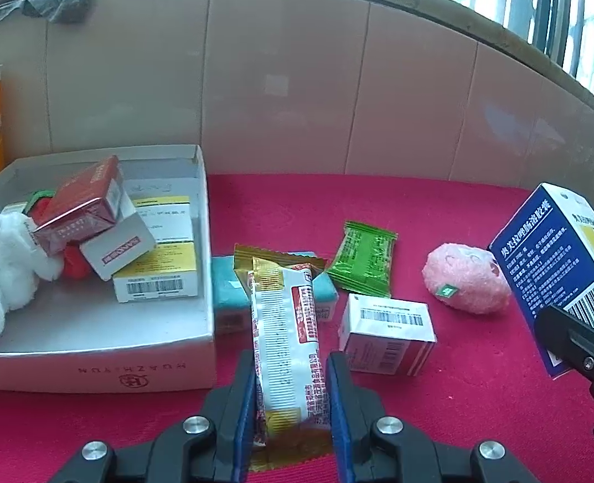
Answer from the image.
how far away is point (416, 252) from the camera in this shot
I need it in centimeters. It's roughly 30.8 centimeters from the lens.
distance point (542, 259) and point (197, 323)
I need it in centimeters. 19.1 centimeters or so.
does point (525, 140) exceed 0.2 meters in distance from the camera Yes.
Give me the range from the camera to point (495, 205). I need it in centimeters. 46.5 centimeters or so.
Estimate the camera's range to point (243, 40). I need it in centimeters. That's 34.4 centimeters.
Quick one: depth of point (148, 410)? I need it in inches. Estimated at 5.6 inches.
